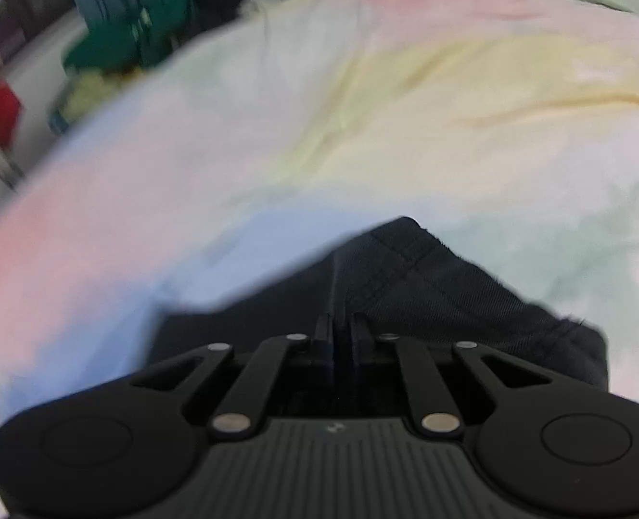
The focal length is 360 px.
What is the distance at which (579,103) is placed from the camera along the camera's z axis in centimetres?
23.7

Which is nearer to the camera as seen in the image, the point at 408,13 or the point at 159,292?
the point at 159,292

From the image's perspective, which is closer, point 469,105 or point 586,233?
point 586,233

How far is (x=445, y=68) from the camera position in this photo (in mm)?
308

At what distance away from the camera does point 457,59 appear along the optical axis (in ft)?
1.021

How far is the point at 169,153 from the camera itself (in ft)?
1.141

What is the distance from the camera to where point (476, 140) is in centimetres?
25.0

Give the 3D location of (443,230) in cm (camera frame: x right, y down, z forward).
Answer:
(7.8, -1.8, 21.7)

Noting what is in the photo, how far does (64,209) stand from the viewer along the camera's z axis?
37.1cm

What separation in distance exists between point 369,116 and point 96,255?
0.928ft

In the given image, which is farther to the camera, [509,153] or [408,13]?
[408,13]

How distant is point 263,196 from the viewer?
27.0 centimetres

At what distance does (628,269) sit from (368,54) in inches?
13.30

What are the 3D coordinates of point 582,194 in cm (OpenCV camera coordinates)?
(18.3, -4.4, 19.9)

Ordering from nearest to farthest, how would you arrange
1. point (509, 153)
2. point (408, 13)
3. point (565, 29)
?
point (509, 153) < point (565, 29) < point (408, 13)

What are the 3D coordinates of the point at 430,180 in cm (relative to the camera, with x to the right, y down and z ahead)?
(7.8, -5.6, 24.1)

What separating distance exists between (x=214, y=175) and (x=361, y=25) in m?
0.295

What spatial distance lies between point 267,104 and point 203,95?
11.6 centimetres

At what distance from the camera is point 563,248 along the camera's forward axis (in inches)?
7.31

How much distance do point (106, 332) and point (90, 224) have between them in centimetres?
15.5

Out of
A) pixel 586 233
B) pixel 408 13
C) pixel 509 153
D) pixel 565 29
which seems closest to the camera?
pixel 586 233

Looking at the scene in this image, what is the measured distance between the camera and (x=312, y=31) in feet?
1.393

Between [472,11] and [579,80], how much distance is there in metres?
0.204
